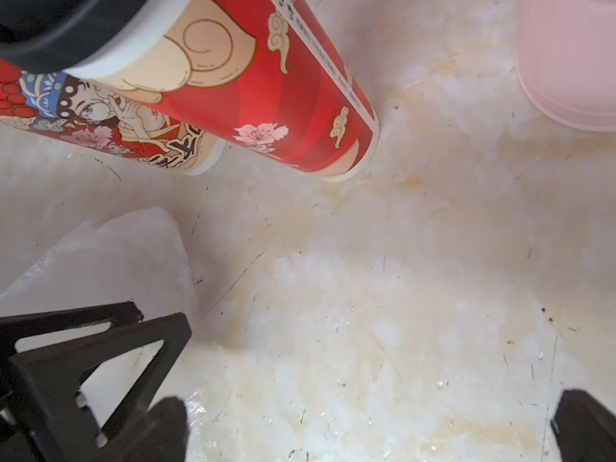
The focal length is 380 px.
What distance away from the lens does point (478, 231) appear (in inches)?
7.95

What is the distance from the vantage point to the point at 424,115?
0.754 feet

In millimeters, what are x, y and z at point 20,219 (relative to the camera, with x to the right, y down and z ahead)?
(-287, -13, 445)

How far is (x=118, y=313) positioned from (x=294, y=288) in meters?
0.115

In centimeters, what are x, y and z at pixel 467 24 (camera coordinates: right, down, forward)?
(10.1, -12.2, 22.3)

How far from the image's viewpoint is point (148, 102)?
0.465 feet

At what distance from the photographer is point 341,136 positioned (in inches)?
8.13

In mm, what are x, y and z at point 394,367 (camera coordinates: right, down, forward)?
(51, 72, 217)

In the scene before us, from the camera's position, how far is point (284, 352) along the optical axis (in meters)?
0.257

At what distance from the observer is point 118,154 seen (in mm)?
268

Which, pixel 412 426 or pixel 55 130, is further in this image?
pixel 55 130

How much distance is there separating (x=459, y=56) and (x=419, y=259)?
0.396 ft

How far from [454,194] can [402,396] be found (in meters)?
0.111

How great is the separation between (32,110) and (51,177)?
0.247m

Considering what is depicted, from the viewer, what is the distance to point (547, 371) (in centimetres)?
17.6

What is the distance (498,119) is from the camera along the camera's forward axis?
0.671 feet

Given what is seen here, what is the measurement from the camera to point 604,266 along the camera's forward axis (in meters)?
0.168

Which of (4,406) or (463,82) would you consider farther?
(463,82)

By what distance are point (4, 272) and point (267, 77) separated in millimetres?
418

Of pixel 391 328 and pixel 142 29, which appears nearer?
pixel 142 29

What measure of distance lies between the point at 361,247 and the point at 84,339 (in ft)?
0.479

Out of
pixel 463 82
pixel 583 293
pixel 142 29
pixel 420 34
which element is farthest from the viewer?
pixel 420 34

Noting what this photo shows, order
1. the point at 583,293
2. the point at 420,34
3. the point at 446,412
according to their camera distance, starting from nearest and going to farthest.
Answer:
the point at 583,293
the point at 446,412
the point at 420,34
